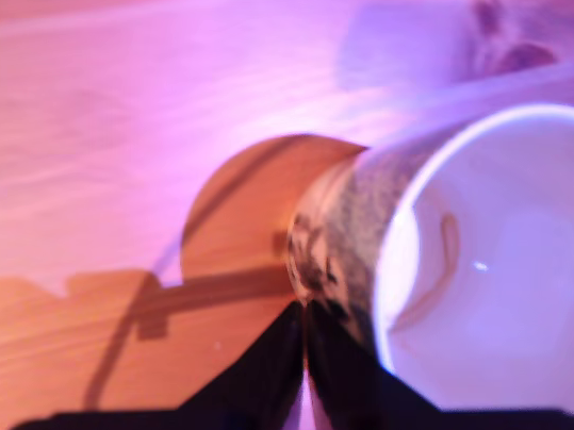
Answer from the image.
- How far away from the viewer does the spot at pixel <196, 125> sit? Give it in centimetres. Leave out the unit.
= 16.5
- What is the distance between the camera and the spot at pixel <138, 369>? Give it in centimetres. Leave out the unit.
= 16.6
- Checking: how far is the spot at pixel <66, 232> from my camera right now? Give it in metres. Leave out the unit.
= 0.157
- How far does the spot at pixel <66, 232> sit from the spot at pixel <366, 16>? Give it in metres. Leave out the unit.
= 0.130
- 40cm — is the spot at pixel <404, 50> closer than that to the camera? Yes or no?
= Yes.
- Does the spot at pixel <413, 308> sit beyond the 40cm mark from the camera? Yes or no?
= No.
